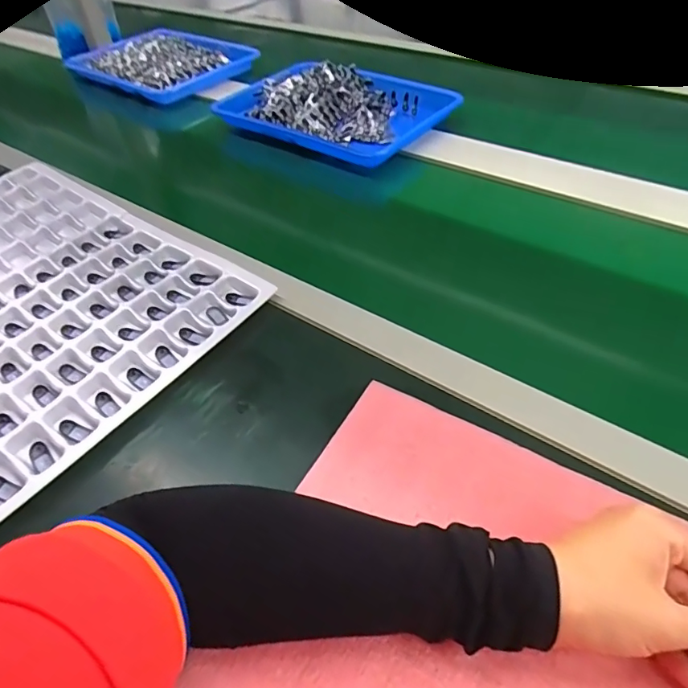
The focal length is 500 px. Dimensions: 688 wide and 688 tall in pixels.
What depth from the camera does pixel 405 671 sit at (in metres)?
0.271

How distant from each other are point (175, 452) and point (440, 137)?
22.11 inches

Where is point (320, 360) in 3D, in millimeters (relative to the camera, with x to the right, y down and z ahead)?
(-21, 15, 437)

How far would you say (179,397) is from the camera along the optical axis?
1.386 ft

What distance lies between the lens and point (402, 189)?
71.7 centimetres

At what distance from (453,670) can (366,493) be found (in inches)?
4.51

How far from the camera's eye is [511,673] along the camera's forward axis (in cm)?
26.8

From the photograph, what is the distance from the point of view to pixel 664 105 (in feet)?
2.482

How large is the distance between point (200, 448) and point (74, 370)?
0.550 feet

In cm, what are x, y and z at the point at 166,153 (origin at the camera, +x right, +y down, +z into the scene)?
(-44.3, -47.7, 123.7)

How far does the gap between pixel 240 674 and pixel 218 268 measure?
36.8cm

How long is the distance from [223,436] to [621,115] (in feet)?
2.580

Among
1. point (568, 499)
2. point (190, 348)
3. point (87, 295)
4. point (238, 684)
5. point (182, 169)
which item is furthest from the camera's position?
point (182, 169)

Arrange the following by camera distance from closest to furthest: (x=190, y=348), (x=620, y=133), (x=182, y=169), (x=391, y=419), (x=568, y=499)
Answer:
(x=568, y=499)
(x=391, y=419)
(x=190, y=348)
(x=620, y=133)
(x=182, y=169)

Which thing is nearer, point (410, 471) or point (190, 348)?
point (410, 471)

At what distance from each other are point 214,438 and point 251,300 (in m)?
0.154

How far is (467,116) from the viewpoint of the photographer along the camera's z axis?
2.656 feet

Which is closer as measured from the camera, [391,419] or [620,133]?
[391,419]

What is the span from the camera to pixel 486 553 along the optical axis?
0.252 m

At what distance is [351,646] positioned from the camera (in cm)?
28.1

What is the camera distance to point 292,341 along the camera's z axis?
45.3 centimetres

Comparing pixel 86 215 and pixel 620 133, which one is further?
pixel 620 133

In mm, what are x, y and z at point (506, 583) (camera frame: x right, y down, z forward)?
(78, 115, 238)
